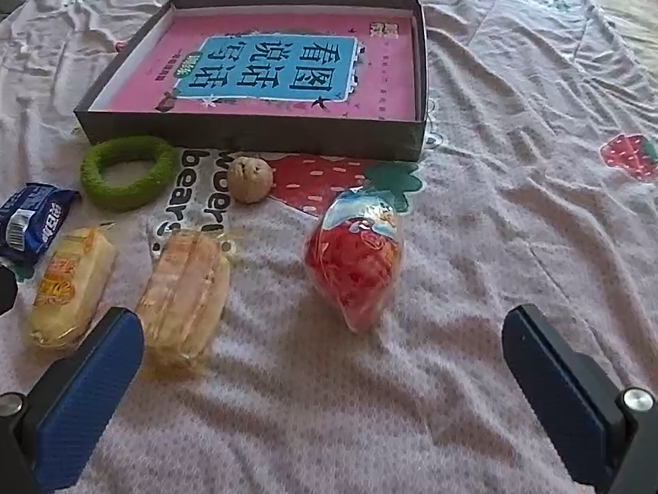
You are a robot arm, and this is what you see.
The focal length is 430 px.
(1) If a zoomed-in crop is centered on the yellow cake pack located at column 71, row 287 and I want it on the walnut instead, which way do I slide the crop, right or left?
Solution: right
(2) To tow the yellow cake pack located at column 71, row 287 closer to the centre of the photo, which side of it should the rope be tied to, left or right?
Solution: right
(3) Counting pixel columns from the left edge, does the walnut sit in a higher-numbered column than the blue snack pack located at column 29, row 229?
Solution: yes
(4) From the point of view of a person staring straight into this camera, is the orange wafer pack located at column 185, row 297 toward their left or right?
Solution: right
